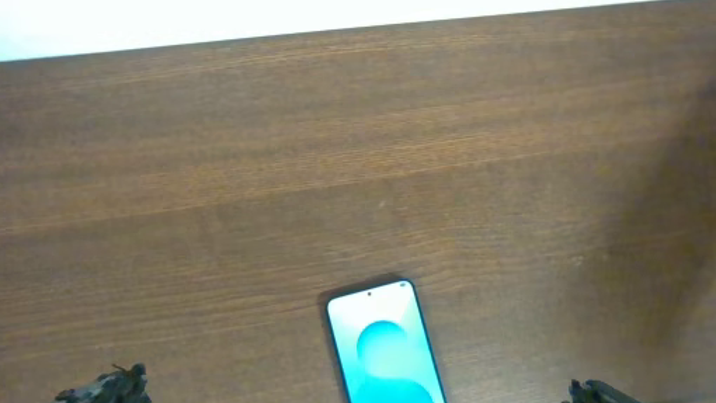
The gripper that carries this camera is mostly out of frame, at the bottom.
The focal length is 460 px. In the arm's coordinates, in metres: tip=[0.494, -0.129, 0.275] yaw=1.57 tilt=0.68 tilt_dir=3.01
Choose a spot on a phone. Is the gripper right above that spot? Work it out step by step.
Phone: at (382, 343)
Spot straight below the gripper: (325, 354)
Offset right in the picture ~ 0.045 m
Offset up in the picture ~ 0.009 m
Picture right, in the arm's axes = (cos(yaw), sin(yaw)) = (cos(1.57), sin(1.57)) = (0.001, 1.000)
Picture up, in the arm's axes = (-sin(yaw), cos(yaw)) = (-1.000, 0.001)
Move = offset right * picture right + offset up * picture up = 0.045 * (0.001, 1.000) + 0.009 * (-1.000, 0.001) = (-0.009, 0.045) m
Target = tip + move = (0.494, -0.129) + (-0.009, 0.045) = (0.485, -0.084) m
Length of the move = sqrt((-0.009)**2 + 0.045**2) = 0.046 m
Lined up (within 0.02 m)? 0.046 >= 0.02, so no
